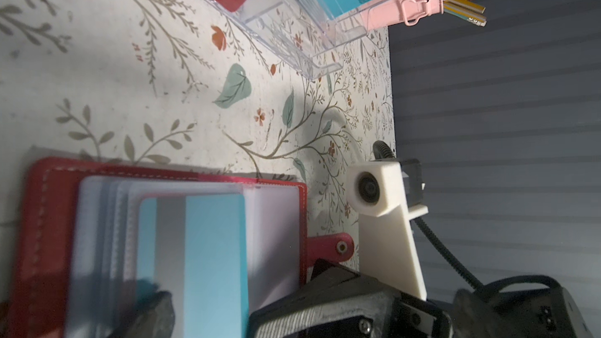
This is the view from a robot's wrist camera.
### Left or right of the claw is the light-blue credit card at x=213, y=264?
Left.

### I need the approach-axis distance from the fingertips to the light-blue credit card at x=213, y=264.
Around 2.6cm.

